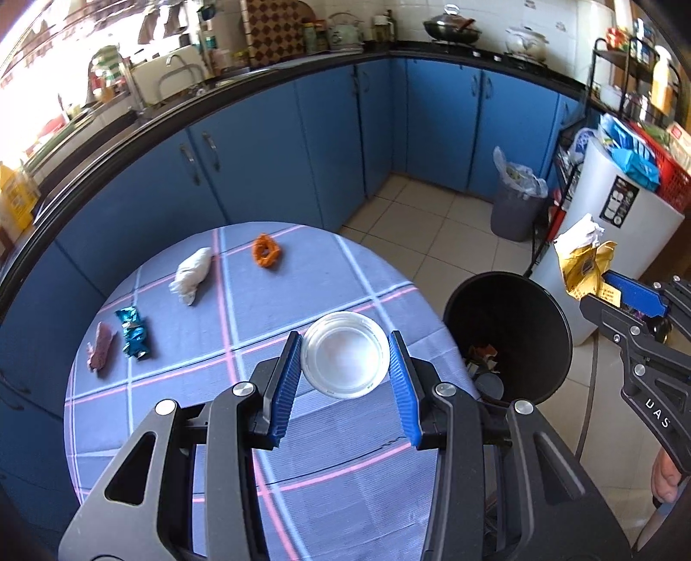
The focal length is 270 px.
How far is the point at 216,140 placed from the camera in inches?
20.33

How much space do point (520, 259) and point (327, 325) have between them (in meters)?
1.233

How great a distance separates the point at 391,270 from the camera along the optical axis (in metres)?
0.309

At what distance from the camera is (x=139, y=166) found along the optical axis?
0.382m

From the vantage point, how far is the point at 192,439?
6.1 cm

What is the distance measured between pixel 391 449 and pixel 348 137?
1062mm

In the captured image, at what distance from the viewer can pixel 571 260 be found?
0.368 ft

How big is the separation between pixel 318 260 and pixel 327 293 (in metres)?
0.052

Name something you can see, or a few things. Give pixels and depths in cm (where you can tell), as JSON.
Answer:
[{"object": "clear round plastic lid", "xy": [345, 360]}, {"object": "orange wrapper", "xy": [264, 256], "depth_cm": 34.0}, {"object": "blue foil wrapper", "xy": [134, 332], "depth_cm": 26.1}, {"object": "pink wrapper", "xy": [99, 351]}, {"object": "white crumpled wad", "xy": [191, 274], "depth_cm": 30.8}, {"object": "grey lined bin", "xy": [516, 205], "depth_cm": 95.9}]

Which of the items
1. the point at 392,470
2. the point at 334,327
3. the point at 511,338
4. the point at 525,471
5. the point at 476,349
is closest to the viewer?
the point at 525,471

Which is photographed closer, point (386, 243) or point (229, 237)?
point (229, 237)

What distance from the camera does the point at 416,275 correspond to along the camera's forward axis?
1.044 m

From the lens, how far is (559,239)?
0.389 feet

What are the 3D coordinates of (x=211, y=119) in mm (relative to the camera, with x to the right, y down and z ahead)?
(-304, -363, 477)

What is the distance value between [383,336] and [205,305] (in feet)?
0.864

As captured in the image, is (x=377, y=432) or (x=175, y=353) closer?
(x=377, y=432)

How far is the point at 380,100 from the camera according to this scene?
1040 mm

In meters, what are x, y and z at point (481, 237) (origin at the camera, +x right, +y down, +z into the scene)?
(0.657, -0.192, 1.147)
